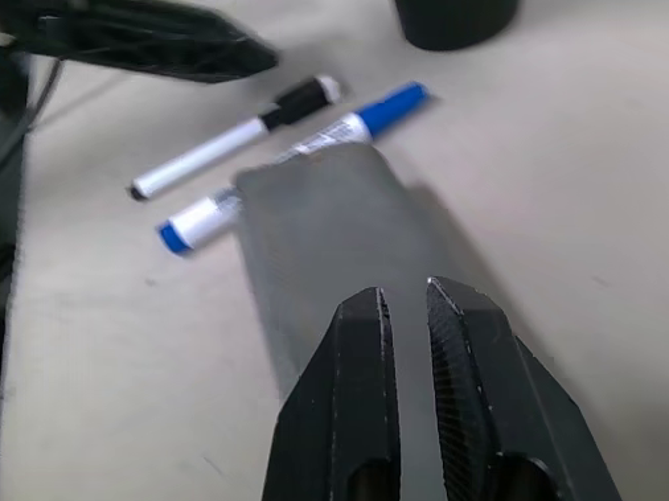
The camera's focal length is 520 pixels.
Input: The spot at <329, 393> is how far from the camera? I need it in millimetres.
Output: Looks like 66 millimetres.
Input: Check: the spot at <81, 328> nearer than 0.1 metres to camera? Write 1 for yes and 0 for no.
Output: 0
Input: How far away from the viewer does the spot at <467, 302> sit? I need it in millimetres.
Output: It's roughly 80 millimetres from the lens.
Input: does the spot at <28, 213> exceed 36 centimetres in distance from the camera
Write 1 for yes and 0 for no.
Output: 0
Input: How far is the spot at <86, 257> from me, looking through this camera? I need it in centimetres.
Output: I'd estimate 23.3 centimetres.
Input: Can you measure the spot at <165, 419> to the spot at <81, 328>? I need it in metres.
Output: About 0.063 metres apart.
